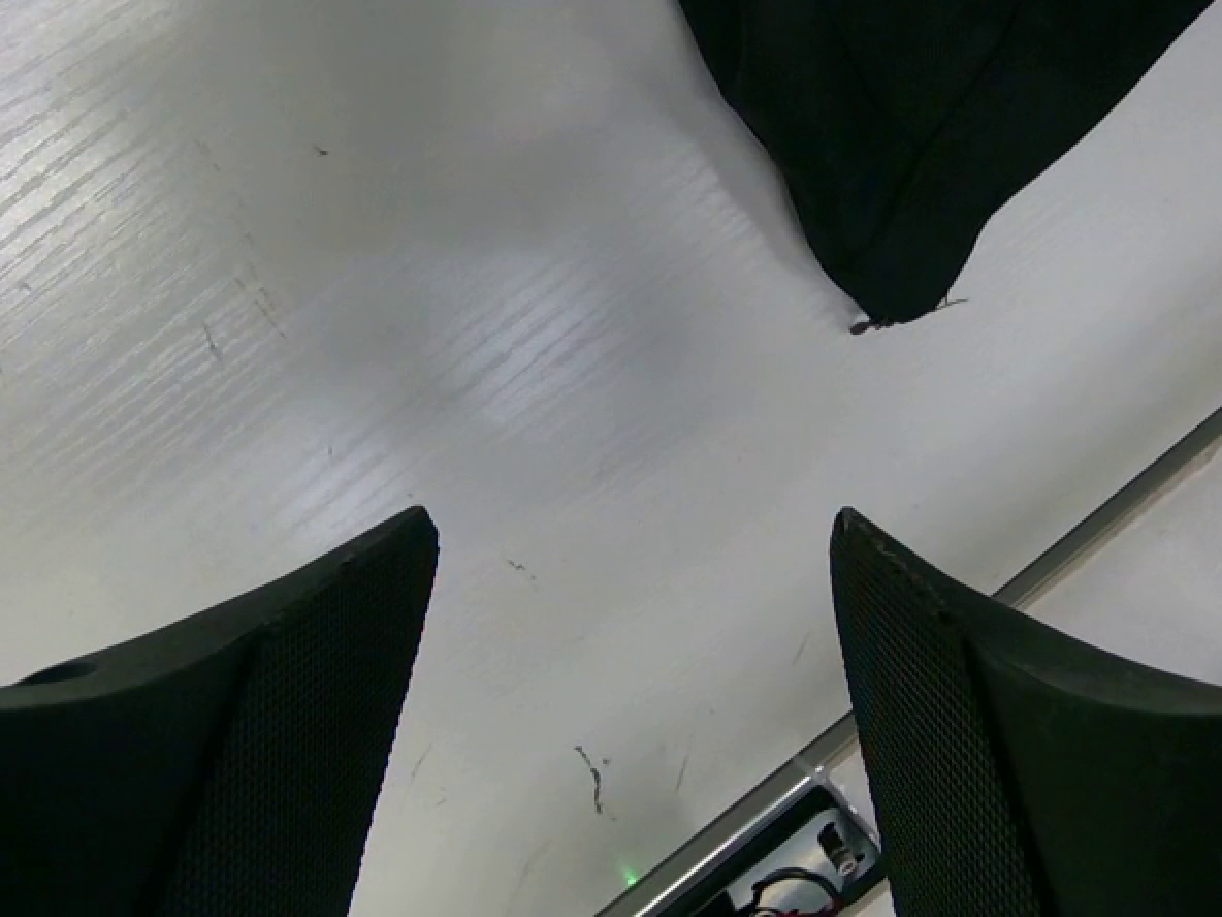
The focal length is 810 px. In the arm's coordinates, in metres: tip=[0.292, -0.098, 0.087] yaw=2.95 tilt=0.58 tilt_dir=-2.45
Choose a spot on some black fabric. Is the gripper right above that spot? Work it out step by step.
Black fabric: at (911, 69)
Spot straight below the gripper: (526, 374)
Error right in the image ~ 0.108 m
Error up in the image ~ 0.073 m
Image right, in the arm's axes = (cos(yaw), sin(yaw)) = (cos(2.95), sin(2.95)) = (-0.982, 0.190)
Image up, in the arm's axes = (-sin(yaw), cos(yaw)) = (-0.190, -0.982)
Move = error right * image right + error up * image up = 0.108 * (-0.982, 0.190) + 0.073 * (-0.190, -0.982) = (-0.120, -0.051) m
New position = tip + move = (0.292, -0.098) + (-0.120, -0.051) = (0.172, -0.149) m
Length of the move = sqrt((-0.120)**2 + (-0.051)**2) = 0.130 m
Lined up (within 0.02 m)? 0.130 >= 0.02, so no
